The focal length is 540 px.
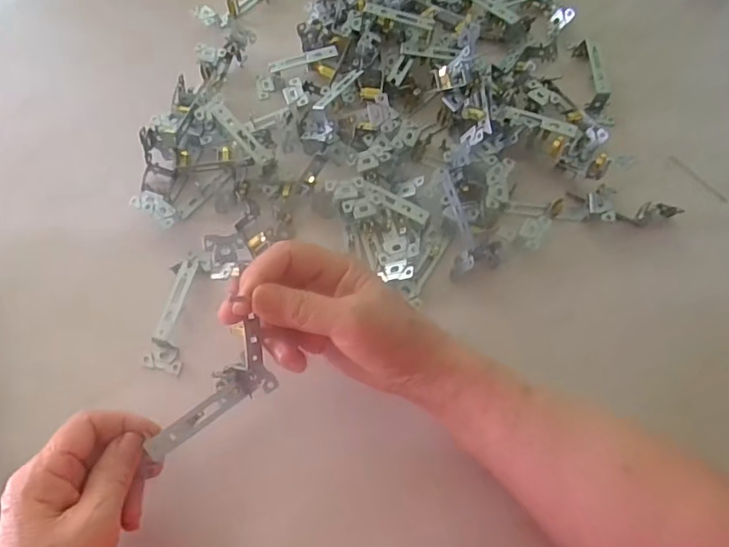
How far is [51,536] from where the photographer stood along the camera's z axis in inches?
11.01

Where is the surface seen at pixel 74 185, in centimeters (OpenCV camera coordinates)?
(-26.9, -8.1, 48.0)

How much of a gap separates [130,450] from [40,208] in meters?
0.260

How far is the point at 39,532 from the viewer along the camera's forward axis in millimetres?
280

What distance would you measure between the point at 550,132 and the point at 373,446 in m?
0.317

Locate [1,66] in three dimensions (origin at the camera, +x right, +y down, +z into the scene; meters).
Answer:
(-0.386, -0.220, 0.543)

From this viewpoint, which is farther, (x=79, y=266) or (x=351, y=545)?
(x=79, y=266)

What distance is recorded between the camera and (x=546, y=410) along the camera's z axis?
34.7cm

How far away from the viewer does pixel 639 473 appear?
1.088 feet

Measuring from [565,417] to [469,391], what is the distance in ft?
0.199

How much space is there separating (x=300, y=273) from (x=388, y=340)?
7.0 cm

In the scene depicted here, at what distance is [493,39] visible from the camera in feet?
1.823

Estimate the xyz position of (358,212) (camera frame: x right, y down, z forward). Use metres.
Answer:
(-0.006, -0.051, 0.448)

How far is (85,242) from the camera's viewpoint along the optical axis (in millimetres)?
459

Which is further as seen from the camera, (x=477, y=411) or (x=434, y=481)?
(x=434, y=481)

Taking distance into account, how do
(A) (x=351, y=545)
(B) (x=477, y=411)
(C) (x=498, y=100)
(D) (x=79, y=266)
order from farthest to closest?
(C) (x=498, y=100)
(D) (x=79, y=266)
(A) (x=351, y=545)
(B) (x=477, y=411)

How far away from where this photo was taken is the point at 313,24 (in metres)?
0.536

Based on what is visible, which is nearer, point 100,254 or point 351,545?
point 351,545

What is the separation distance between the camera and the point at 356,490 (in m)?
0.401

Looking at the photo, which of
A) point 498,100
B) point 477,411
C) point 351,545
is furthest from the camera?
point 498,100

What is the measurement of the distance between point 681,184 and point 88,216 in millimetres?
531

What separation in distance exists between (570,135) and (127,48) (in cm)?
45.8

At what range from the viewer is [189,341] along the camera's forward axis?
1.402 feet
